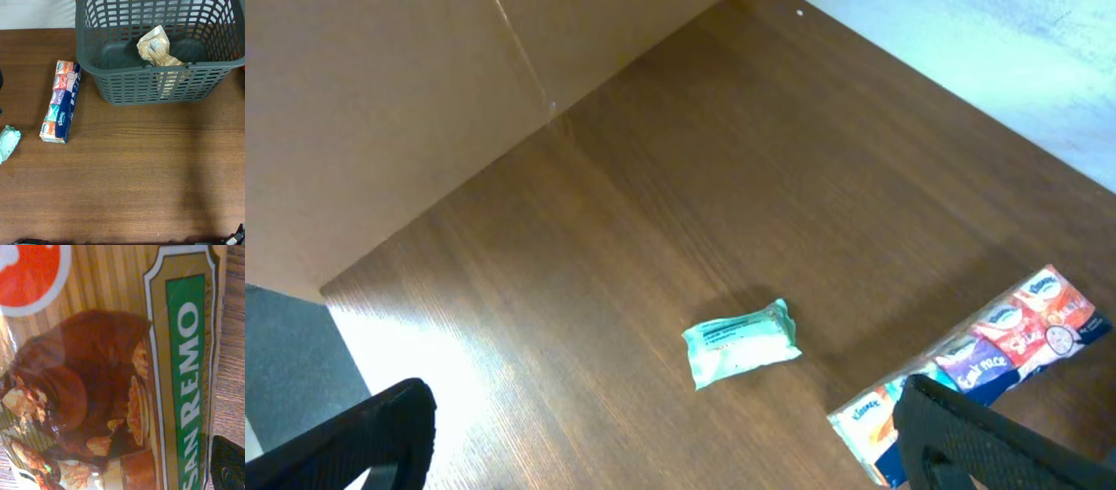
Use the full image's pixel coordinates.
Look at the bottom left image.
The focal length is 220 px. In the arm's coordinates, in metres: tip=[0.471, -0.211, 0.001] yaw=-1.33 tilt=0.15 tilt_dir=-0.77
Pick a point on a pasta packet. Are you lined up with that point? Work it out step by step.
Pasta packet: at (85, 367)
Where the gripper would land: (93, 435)
Offset right in the picture ≈ -0.006 m
Offset up in the picture ≈ 0.050 m
Picture right, in the arm's axes = (cos(yaw), sin(yaw)) = (cos(-1.33), sin(-1.33)) = (0.238, -0.971)
Picture up, in the arm's axes = (-sin(yaw), cos(yaw)) = (0.971, 0.238)
Move = offset right × picture right + offset up × picture up = -0.006 × (0.238, -0.971) + 0.050 × (0.971, 0.238) = (0.047, 0.018) m
New position = tip + move = (0.471, -0.211) + (0.047, 0.018) = (0.518, -0.193) m
Distance to move = √(0.047² + 0.018²) = 0.050 m
Lined up (within 0.02 m)? 0.050 ≥ 0.02, so no
